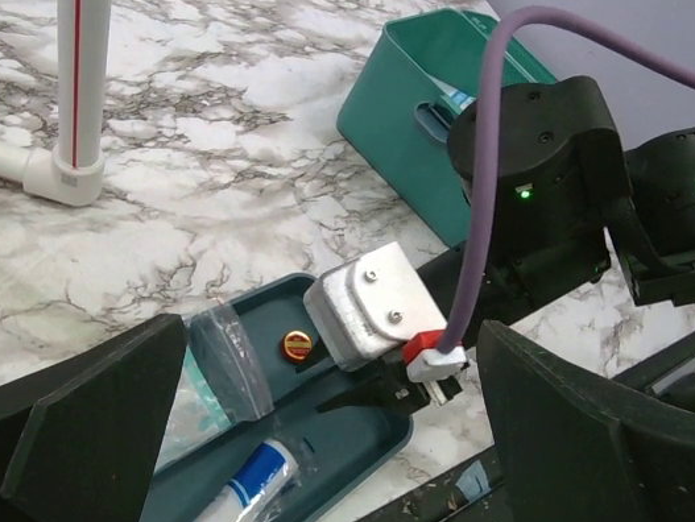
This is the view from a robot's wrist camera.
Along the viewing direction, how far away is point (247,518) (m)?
Roughly 0.301m.
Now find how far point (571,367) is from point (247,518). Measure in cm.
Roughly 25.9cm.
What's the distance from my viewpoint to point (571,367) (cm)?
Roughly 10.4cm.
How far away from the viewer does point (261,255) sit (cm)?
Roughly 44.4cm.
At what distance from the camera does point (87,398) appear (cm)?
Roughly 9.5cm.
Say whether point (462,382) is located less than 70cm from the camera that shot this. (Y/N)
Y.
